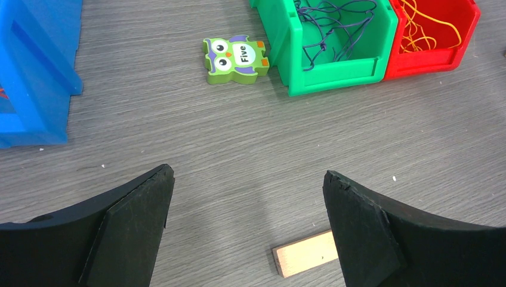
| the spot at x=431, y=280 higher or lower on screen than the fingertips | lower |
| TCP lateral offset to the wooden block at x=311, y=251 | right: 2.2 in |
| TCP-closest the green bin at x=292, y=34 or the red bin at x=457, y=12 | the green bin |
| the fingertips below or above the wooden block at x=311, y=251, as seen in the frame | above |
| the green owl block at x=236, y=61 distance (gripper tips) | 6.8 in |
